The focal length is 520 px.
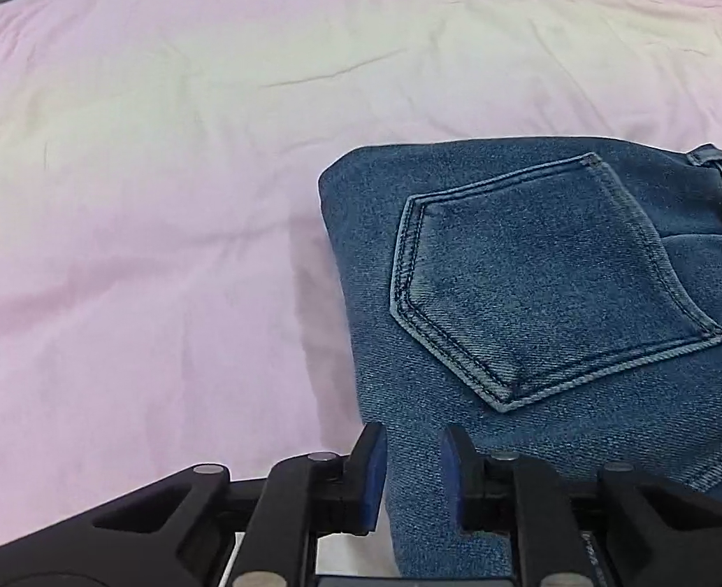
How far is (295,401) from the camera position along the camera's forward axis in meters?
0.236

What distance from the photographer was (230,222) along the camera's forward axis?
299 mm

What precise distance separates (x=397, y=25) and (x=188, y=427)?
38.8 centimetres

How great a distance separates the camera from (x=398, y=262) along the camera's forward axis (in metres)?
0.235

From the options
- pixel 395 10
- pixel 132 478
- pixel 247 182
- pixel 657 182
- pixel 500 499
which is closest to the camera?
pixel 500 499

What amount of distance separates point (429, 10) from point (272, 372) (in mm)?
391

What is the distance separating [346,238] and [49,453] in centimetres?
19.0

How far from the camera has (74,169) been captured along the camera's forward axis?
33.6 centimetres

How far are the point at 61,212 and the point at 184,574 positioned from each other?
0.324m

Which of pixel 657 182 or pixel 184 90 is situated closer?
pixel 657 182

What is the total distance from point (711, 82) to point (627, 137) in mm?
187

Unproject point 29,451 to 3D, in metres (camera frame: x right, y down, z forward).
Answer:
(-0.174, 0.079, 0.218)

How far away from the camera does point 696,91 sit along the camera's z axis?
38.7 cm

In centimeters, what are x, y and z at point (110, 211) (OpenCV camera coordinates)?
(-16.6, -5.4, 30.8)

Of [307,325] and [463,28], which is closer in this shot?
[307,325]

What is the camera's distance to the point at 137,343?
0.255m

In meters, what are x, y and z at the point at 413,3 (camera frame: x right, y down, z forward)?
(0.047, -0.293, 0.462)

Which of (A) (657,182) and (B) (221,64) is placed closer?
(A) (657,182)

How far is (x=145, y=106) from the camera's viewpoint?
376 mm

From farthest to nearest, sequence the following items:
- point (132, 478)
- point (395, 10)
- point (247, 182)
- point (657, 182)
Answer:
point (395, 10) → point (247, 182) → point (657, 182) → point (132, 478)

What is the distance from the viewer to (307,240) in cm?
28.7

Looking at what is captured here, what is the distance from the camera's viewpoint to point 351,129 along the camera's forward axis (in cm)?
34.4

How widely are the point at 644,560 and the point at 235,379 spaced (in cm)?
21.1
